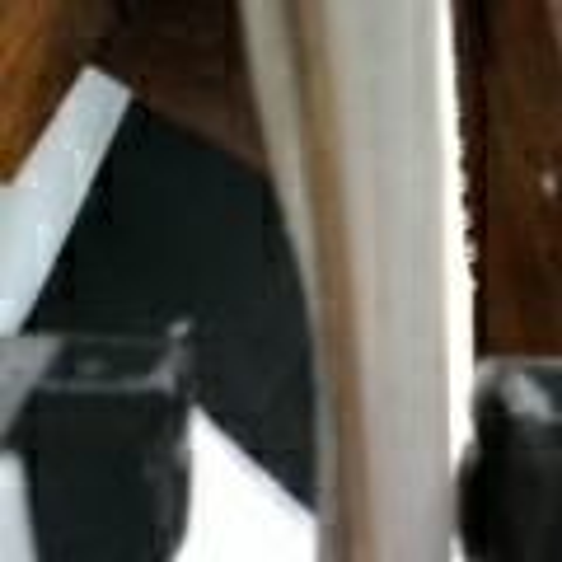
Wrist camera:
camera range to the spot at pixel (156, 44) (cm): 35.4
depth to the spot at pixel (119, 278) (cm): 61.6
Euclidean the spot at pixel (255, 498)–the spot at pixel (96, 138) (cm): 30.5
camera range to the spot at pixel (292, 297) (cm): 65.4
